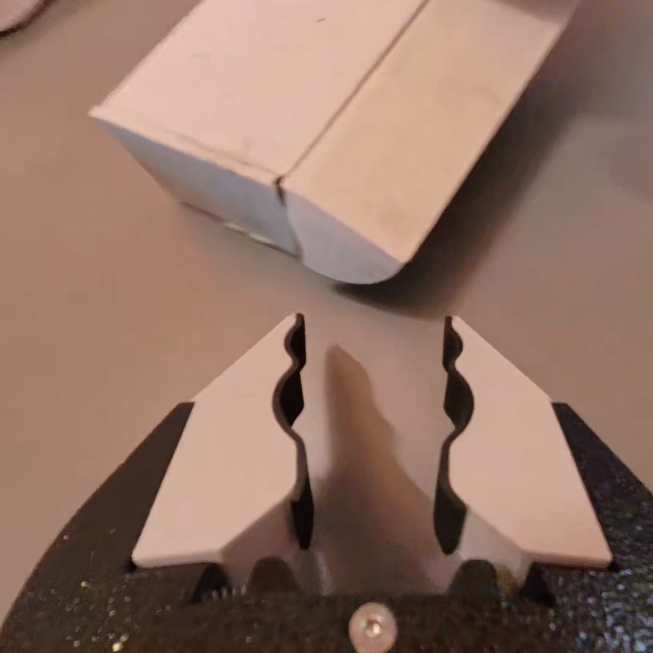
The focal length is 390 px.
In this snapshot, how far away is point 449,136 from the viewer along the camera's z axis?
145mm

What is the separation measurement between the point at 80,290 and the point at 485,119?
21.2 cm

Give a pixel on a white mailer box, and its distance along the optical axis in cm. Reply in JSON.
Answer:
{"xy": [293, 59], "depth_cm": 17.0}

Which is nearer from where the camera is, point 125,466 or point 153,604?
point 153,604

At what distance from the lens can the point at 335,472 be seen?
14.9 centimetres

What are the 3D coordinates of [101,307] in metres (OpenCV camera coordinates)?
(-0.111, -0.008, 0.218)

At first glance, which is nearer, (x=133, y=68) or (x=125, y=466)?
(x=125, y=466)

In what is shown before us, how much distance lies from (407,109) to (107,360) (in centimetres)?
17.4

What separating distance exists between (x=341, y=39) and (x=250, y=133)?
5.5 centimetres

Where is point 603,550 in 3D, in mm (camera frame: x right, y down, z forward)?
(44, 36, 54)

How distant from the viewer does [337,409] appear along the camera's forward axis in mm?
159

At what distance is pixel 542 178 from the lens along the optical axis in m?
0.177

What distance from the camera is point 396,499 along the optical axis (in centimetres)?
13.8

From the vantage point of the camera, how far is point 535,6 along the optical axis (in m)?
0.160

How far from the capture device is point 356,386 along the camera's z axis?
16.1 centimetres

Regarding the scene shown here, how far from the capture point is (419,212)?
13.8 cm

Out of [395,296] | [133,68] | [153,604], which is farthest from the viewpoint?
[133,68]

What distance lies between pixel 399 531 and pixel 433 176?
0.420 feet
